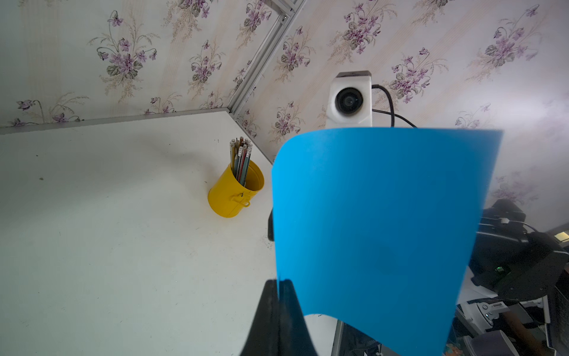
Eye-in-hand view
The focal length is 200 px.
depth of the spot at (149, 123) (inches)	20.3
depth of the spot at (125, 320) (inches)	11.2
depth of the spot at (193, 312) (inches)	13.5
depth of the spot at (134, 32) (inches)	15.5
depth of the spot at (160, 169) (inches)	18.0
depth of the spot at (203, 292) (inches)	14.5
